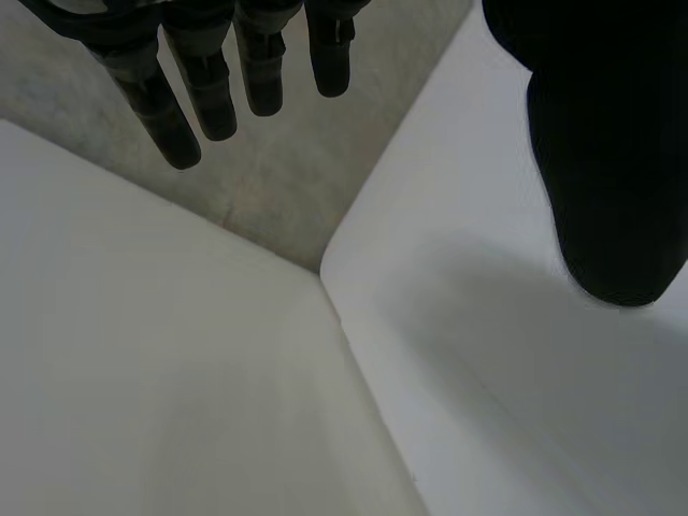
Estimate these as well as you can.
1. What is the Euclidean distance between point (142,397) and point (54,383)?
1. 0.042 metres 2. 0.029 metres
1. 0.042 metres
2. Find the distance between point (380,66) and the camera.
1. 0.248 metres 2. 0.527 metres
2. 0.527 metres
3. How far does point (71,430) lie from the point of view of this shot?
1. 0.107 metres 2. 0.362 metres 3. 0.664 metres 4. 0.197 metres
4. 0.197 metres
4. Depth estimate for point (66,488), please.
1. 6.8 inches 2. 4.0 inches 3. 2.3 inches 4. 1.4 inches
1. 6.8 inches
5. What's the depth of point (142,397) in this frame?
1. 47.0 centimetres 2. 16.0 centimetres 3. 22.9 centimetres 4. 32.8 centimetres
3. 22.9 centimetres
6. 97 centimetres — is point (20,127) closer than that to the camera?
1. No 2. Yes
2. Yes
